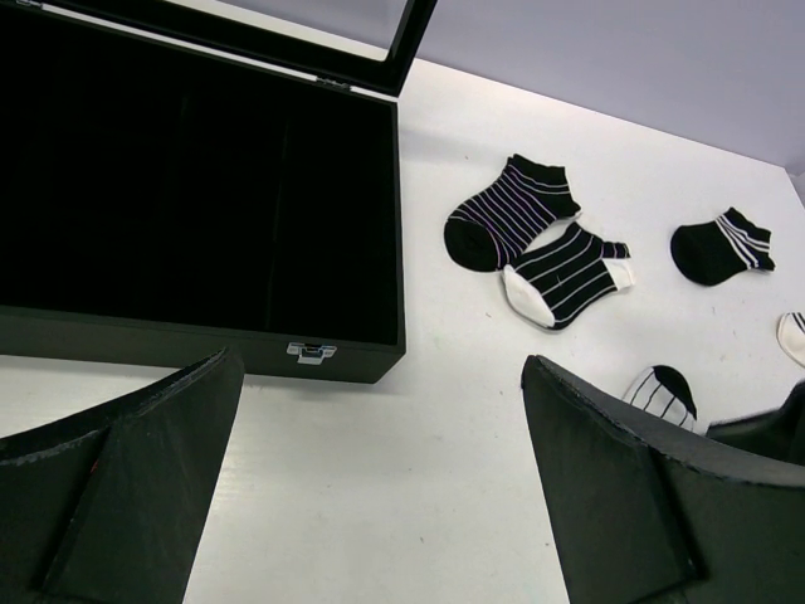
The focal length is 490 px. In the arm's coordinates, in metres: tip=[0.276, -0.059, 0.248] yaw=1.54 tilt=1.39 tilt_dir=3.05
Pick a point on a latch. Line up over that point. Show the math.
Latch: at (308, 352)
Where the gripper would land: (274, 481)
Offset right in the picture ≈ 0.004 m
Offset up in the picture ≈ 0.073 m
Picture right, in the arm's axes = (cos(yaw), sin(yaw)) = (cos(1.54), sin(1.54)) = (0.031, 1.000)
Picture up, in the arm's axes = (-sin(yaw), cos(yaw)) = (-1.000, 0.031)
Move = offset right × picture right + offset up × picture up = 0.004 × (0.031, 1.000) + 0.073 × (-1.000, 0.031) = (-0.073, 0.006) m
New position = tip + move = (0.276, -0.059) + (-0.073, 0.006) = (0.203, -0.053) m
Length of the move = √((-0.073)² + 0.006²) = 0.073 m
Lined up before moving (within 0.02 m)? 0.073 ≥ 0.02, so no
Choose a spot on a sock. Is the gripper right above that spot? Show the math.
Sock: at (491, 229)
Where the gripper would land: (274, 481)
Offset right in the picture ≈ 0.182 m
Offset up in the picture ≈ 0.260 m
Picture right, in the arm's axes = (cos(yaw), sin(yaw)) = (cos(1.54), sin(1.54)) = (0.031, 1.000)
Picture up, in the arm's axes = (-sin(yaw), cos(yaw)) = (-1.000, 0.031)
Move = offset right × picture right + offset up × picture up = 0.182 × (0.031, 1.000) + 0.260 × (-1.000, 0.031) = (-0.254, 0.190) m
New position = tip + move = (0.276, -0.059) + (-0.254, 0.190) = (0.022, 0.131) m
Length of the move = √((-0.254)² + 0.190²) = 0.317 m
Lined up (within 0.02 m)? 0.317 ≥ 0.02, so no
